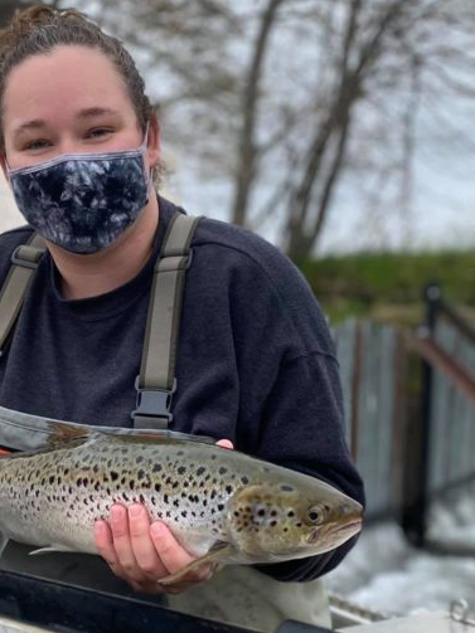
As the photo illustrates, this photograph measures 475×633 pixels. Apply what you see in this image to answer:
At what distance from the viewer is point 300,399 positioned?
5.96ft

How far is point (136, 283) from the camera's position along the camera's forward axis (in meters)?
1.93

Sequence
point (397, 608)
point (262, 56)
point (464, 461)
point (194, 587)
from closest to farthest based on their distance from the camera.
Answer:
point (194, 587) → point (397, 608) → point (464, 461) → point (262, 56)

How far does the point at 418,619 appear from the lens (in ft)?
7.01

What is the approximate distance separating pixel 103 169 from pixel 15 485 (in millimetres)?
564

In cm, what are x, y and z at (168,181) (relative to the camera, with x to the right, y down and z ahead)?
(-17, -32, 259)

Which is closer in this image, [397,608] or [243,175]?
[397,608]

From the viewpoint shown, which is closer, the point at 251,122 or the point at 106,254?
the point at 106,254

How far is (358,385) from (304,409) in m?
5.25

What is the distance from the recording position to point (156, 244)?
197 centimetres

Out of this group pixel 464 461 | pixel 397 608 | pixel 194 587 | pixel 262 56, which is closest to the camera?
pixel 194 587

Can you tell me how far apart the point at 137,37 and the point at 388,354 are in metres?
4.15

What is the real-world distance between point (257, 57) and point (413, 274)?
13.6 feet

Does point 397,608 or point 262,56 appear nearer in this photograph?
point 397,608

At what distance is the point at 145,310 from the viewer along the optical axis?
1889 mm

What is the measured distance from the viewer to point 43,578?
5.54 feet

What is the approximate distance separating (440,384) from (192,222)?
21.0 feet

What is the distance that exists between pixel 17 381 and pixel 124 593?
1.43 feet

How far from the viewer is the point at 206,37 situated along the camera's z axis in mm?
10312

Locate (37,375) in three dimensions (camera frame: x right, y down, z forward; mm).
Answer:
(-365, 107, 1924)

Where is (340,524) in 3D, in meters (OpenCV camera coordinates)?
(0.15, 0.29, 1.49)

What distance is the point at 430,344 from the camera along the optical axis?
6.70 m

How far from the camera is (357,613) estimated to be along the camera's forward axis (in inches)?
91.1
